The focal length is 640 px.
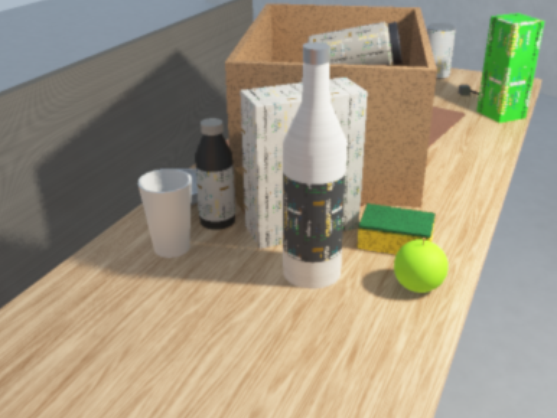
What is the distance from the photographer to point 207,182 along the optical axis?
907 millimetres

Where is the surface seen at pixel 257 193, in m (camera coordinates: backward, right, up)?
(-0.859, -0.028, 0.020)

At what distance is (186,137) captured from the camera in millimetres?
1617

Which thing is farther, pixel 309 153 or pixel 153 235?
pixel 153 235

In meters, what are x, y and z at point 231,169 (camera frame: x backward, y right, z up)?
(-0.915, -0.067, 0.057)

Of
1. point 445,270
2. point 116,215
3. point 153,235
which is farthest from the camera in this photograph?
point 116,215

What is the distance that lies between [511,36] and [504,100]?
0.126 meters

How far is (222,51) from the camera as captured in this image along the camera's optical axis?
5.551ft

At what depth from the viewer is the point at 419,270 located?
77.3cm

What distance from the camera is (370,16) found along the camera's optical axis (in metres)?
1.242

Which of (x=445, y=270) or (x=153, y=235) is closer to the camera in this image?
(x=445, y=270)

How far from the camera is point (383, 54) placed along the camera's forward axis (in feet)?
3.308

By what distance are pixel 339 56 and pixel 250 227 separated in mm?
316

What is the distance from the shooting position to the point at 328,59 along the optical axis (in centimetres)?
70.1

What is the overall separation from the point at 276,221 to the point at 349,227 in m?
0.119

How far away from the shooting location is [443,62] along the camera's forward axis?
1517mm

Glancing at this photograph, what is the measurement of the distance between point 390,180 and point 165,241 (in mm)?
354

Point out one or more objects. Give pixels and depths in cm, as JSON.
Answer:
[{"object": "sponge", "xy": [393, 228], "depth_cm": 86.6}, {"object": "can", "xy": [442, 46], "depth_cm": 149.8}, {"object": "bottle", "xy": [313, 180], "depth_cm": 74.1}, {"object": "jar", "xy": [364, 45], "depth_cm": 100.8}]
